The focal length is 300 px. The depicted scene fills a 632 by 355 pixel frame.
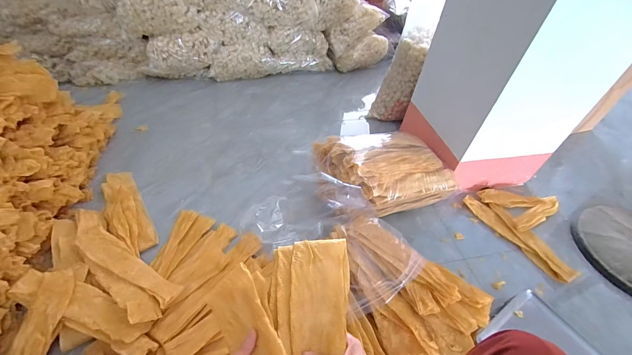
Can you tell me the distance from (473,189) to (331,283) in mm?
855

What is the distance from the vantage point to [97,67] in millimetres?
1365

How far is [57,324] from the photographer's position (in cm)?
66.6

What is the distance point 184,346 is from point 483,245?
3.020ft

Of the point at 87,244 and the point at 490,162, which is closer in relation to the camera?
the point at 87,244

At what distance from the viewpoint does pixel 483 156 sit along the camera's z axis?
1.288 m

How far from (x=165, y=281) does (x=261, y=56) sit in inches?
46.39

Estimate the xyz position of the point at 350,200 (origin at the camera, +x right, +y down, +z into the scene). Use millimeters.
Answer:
(102, 67, 865)

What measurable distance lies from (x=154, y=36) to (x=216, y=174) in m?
0.780

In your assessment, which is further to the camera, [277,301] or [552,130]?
[552,130]

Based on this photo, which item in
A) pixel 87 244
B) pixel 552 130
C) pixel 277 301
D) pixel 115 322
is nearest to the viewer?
pixel 277 301

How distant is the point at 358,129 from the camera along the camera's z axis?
1.443 metres

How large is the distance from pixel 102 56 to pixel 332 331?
62.04 inches

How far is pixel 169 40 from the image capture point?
133.7 cm

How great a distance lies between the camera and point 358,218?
0.877 meters

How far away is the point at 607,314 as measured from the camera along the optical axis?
829 mm

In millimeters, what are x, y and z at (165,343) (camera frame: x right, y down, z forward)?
(-342, 378, 674)

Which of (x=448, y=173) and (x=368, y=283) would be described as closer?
(x=368, y=283)

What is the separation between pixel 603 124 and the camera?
4.979ft

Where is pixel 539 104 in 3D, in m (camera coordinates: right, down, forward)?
(0.842, -0.275, 1.116)

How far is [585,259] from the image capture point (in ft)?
3.140

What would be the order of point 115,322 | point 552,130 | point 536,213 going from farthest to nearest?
point 552,130 > point 536,213 > point 115,322

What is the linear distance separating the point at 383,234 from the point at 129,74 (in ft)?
4.652
